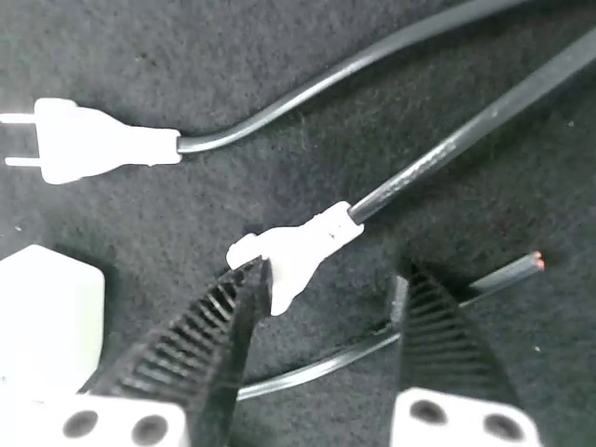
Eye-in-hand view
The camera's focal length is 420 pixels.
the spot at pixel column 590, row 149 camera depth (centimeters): 9.5
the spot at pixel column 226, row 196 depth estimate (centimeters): 12.1
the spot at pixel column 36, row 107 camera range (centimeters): 11.8
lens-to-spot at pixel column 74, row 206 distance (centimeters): 13.4
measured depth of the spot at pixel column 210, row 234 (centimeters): 12.6
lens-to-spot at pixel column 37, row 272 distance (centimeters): 12.8
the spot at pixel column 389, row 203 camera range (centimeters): 11.1
